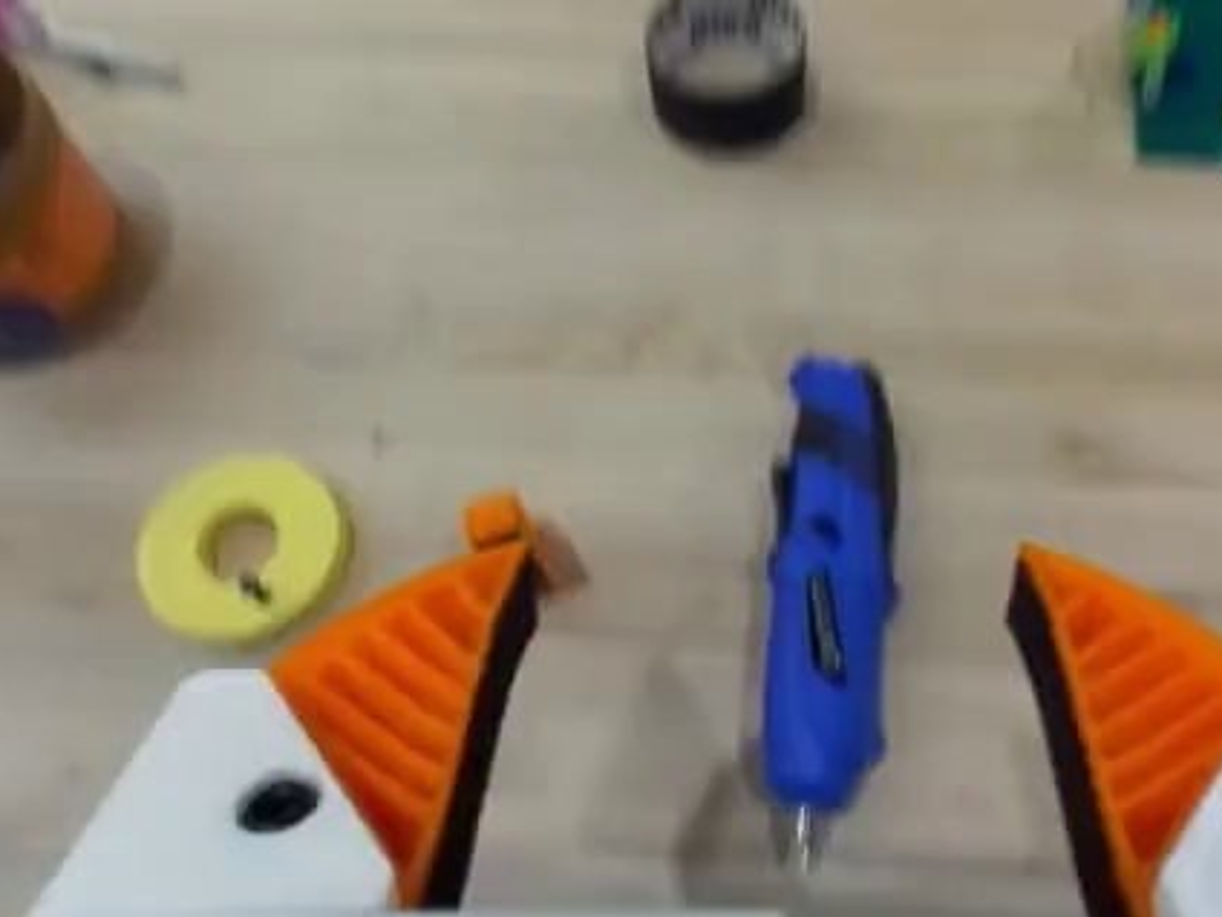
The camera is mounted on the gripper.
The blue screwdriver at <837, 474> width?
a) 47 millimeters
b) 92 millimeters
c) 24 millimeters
a
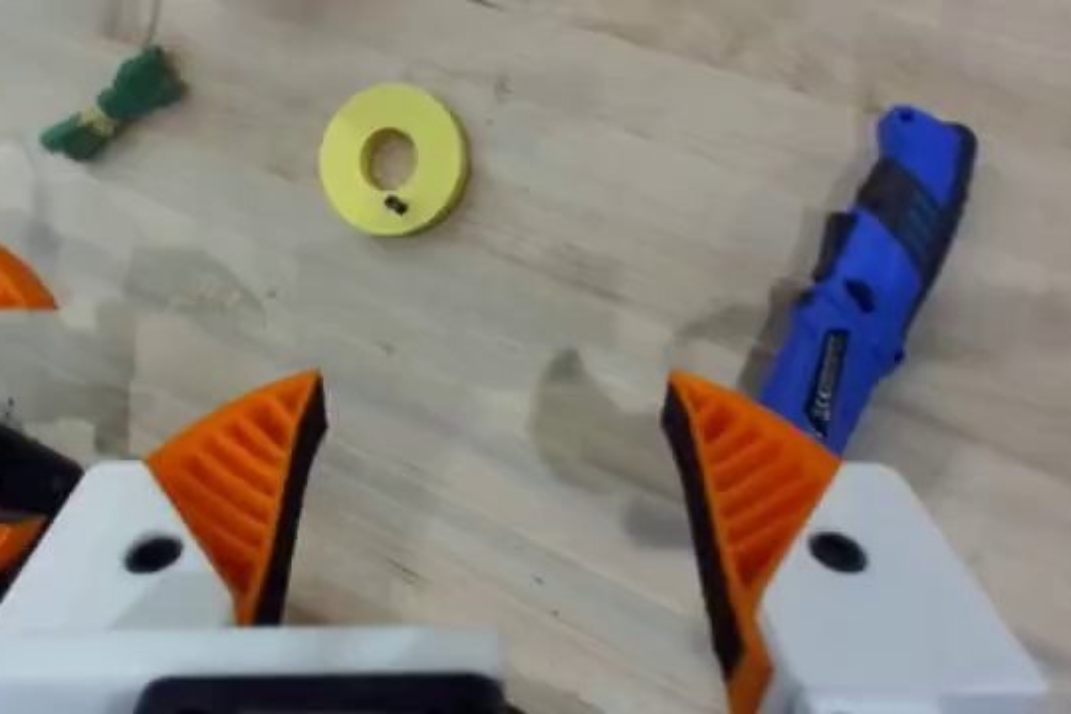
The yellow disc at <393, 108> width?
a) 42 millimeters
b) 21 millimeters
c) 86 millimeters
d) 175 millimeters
c
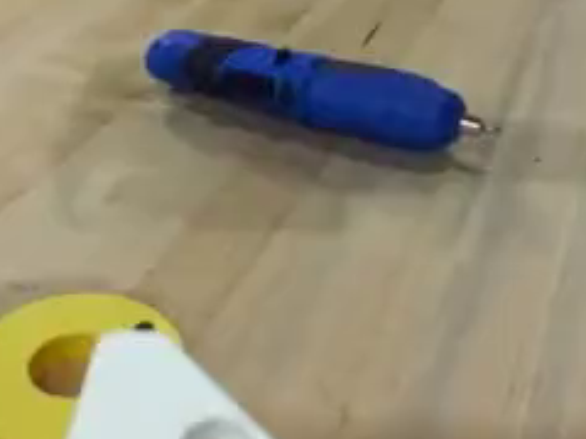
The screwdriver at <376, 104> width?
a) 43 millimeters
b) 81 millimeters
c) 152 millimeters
a
